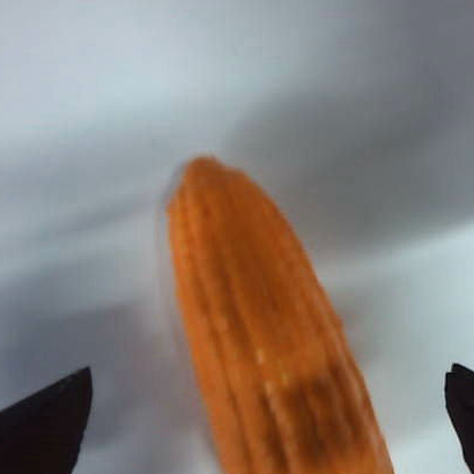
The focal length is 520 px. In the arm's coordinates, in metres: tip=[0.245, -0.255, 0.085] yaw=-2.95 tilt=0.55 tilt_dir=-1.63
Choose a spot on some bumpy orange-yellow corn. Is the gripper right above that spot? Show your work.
Bumpy orange-yellow corn: at (304, 459)
Spot straight below the gripper: (266, 383)
Offset right in the picture ≈ 0.011 m
Offset up in the picture ≈ -0.019 m
Picture right, in the arm's axes = (cos(yaw), sin(yaw)) = (cos(-2.95), sin(-2.95)) = (-0.982, -0.190)
Picture up, in the arm's axes = (-sin(yaw), cos(yaw)) = (0.190, -0.982)
Move = offset right × picture right + offset up × picture up = 0.011 × (-0.982, -0.190) + (-0.019) × (0.190, -0.982) = (-0.014, 0.017) m
Goal = tip + move = (0.245, -0.255) + (-0.014, 0.017) = (0.231, -0.238) m
Distance to move = √((-0.014)² + 0.017²) = 0.022 m
Lined up (within 0.02 m)? 0.022 ≥ 0.02, so no
